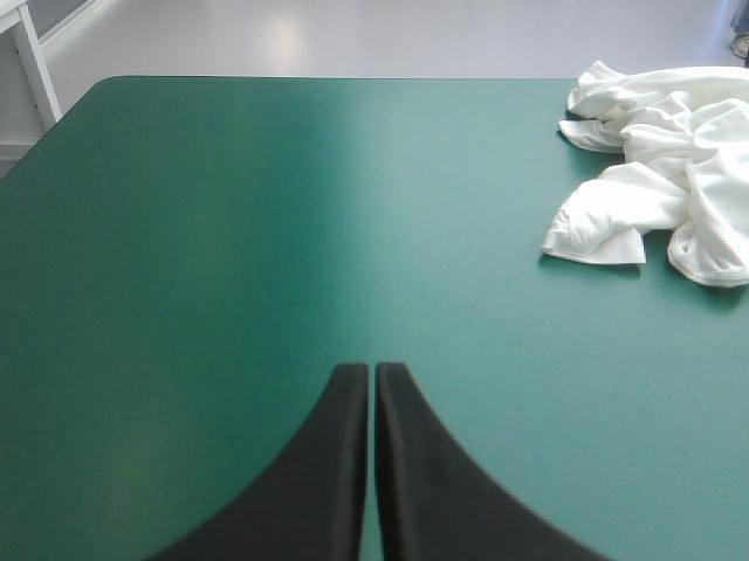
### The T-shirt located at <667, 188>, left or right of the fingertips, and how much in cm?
About 24.0 centimeters to the right, I think.

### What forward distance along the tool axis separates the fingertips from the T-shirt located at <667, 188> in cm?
Looks like 35.3 centimeters.

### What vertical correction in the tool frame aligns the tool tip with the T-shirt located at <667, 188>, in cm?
Move the gripper 4.7 centimeters down.

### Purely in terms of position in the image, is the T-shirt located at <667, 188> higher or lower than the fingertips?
In the image, the T-shirt located at <667, 188> appears higher than the fingertips.

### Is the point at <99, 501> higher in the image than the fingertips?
No.

